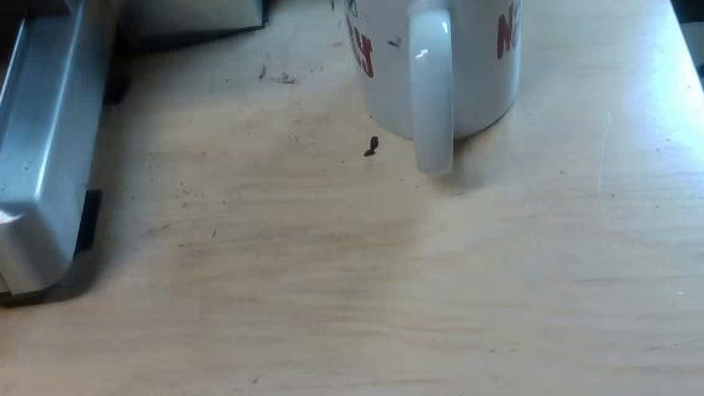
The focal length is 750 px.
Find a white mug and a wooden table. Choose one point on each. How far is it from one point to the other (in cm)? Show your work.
White mug: at (442, 48), depth ≈ 29.5 cm
Wooden table: at (361, 343), depth ≈ 31.7 cm
Difference across the image ≈ 12.2 cm
Depth difference = 31.7 − 29.5 = 2.2 cm
Distance = √(difference across the image² + depth difference²) = √(12.2² + 2.2²) = 12.4 cm
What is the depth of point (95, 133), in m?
0.372
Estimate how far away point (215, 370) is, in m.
0.318
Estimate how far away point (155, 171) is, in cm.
38.4
